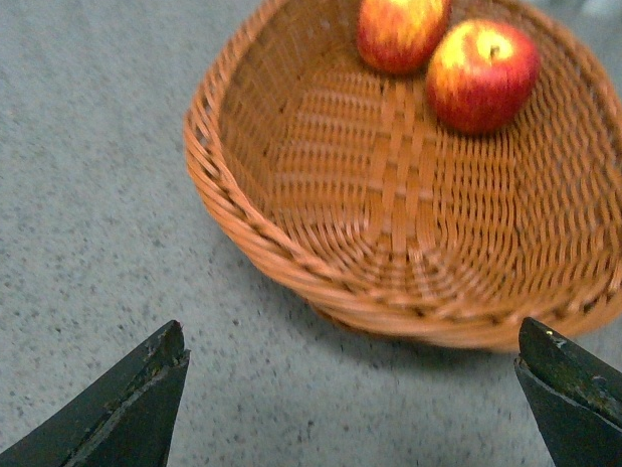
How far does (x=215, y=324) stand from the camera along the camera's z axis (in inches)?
7.93

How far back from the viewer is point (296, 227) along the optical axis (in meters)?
0.23

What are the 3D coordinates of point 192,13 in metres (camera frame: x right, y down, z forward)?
(-0.117, -0.217, 0.397)

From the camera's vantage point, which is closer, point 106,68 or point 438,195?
point 438,195

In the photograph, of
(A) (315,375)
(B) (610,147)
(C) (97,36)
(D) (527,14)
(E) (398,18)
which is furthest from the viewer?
(C) (97,36)

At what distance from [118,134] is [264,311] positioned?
17.1 cm

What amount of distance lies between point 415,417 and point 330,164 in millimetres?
156

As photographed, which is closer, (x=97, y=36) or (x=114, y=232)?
(x=114, y=232)

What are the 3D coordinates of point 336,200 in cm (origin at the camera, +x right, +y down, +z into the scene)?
(1.5, -2.0, 24.2)

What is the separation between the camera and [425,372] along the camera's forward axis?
197 mm

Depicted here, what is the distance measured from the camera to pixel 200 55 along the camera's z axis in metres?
0.35

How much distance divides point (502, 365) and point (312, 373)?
0.10m

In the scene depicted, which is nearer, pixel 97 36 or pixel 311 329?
pixel 311 329

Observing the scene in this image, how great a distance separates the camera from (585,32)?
47.6cm

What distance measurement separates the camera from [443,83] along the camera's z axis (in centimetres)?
26.9

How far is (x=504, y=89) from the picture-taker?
0.842ft

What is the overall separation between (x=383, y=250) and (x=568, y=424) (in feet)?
0.48

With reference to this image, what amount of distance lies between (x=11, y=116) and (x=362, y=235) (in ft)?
0.85

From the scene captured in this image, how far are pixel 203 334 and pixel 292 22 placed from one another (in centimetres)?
23.2

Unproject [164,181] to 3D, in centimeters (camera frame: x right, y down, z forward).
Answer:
(-9.4, -3.3, 25.5)

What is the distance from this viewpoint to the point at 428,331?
0.14 meters

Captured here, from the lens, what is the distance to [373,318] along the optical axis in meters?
0.14

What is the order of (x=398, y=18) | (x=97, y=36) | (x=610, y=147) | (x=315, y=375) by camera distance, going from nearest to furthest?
(x=315, y=375)
(x=610, y=147)
(x=398, y=18)
(x=97, y=36)
